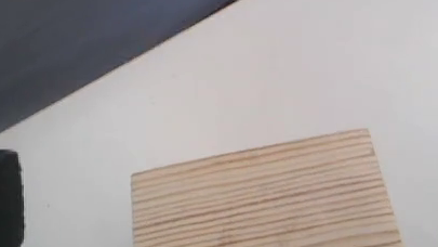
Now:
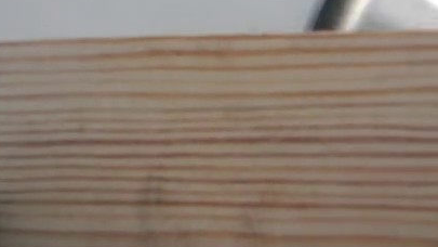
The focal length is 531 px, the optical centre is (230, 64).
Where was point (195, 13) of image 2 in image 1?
out of view
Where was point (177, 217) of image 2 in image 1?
moved
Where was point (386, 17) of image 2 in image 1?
out of view
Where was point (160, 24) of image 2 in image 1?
out of view
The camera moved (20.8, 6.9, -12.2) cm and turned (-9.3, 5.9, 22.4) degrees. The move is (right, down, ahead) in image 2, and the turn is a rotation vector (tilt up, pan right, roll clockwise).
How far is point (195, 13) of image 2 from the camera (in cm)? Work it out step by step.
In image 1: out of view, so can't triangulate
Depth by eye: about 33.0 cm
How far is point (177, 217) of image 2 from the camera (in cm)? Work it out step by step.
In image 1: it moved, so can't triangulate
Depth by eye: about 8.1 cm
